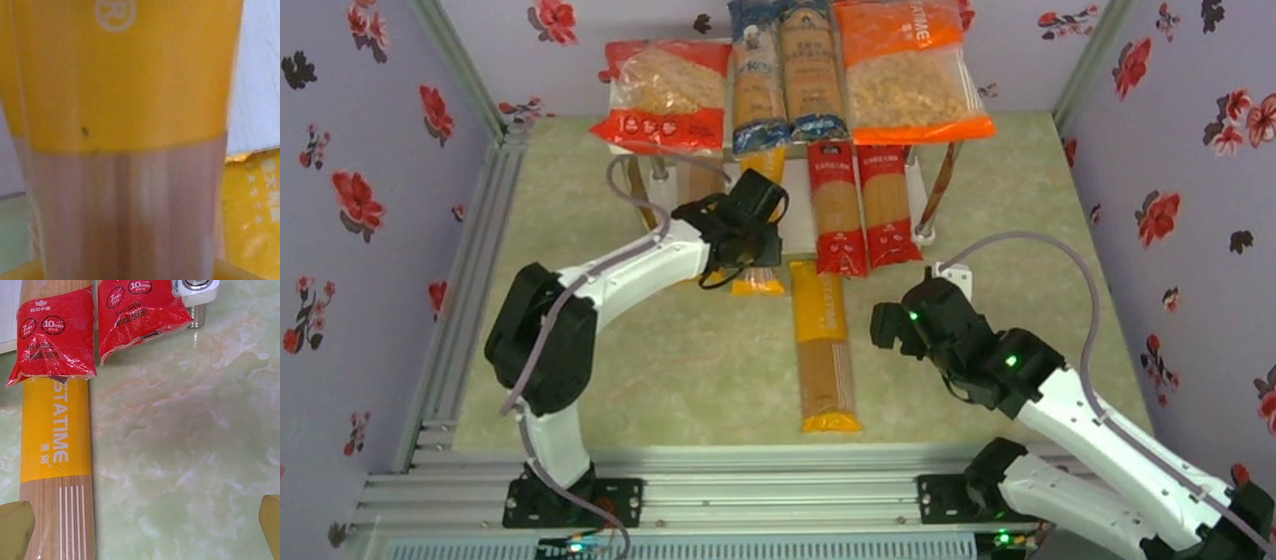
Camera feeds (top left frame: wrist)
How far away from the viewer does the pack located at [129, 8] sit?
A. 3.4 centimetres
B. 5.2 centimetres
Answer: B
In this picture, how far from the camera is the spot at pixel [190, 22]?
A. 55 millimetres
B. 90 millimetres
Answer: A
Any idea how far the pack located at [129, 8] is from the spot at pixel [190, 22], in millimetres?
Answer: 8 millimetres
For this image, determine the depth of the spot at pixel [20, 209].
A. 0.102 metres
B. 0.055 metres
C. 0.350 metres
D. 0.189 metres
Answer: D
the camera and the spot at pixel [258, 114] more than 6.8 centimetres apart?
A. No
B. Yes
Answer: B
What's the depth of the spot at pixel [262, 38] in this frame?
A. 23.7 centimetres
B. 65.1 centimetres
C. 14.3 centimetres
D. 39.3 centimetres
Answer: C
